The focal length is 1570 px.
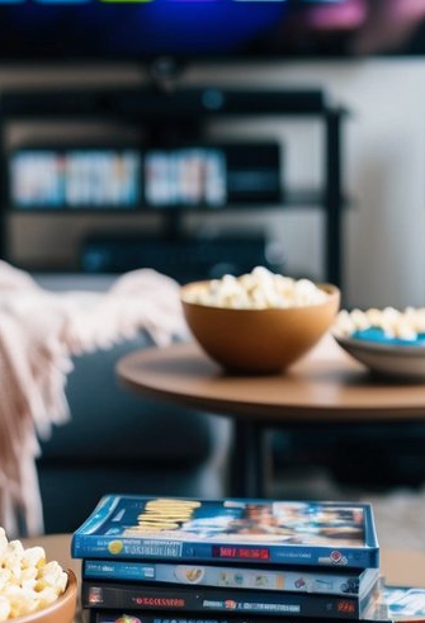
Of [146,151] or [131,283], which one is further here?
[146,151]

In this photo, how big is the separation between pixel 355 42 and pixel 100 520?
3874mm

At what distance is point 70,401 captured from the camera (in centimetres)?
253

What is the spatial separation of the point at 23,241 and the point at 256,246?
834 millimetres

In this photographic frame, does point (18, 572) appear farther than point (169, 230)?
No

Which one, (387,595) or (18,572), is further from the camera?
(387,595)

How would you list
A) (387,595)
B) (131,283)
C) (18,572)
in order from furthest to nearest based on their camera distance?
(131,283), (387,595), (18,572)

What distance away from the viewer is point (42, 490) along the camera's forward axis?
256cm

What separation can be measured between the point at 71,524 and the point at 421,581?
130 cm

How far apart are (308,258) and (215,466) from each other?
2.45 m

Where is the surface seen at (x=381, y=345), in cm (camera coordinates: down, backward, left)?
(4, -206, -22)

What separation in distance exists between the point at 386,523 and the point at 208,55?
2.05 meters

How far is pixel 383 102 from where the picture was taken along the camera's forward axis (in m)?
4.91

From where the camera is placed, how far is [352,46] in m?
4.77

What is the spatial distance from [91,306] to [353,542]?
172 centimetres

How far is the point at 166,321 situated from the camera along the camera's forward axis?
2.70 meters

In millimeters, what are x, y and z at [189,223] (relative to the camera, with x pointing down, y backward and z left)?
(-277, -4948, 72)

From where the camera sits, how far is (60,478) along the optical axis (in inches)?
101

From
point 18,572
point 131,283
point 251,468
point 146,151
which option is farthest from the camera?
point 146,151

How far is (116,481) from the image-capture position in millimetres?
2567

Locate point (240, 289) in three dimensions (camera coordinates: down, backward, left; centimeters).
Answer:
(-3, -210, -4)

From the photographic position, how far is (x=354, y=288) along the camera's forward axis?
5018 mm

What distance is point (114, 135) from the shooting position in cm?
490
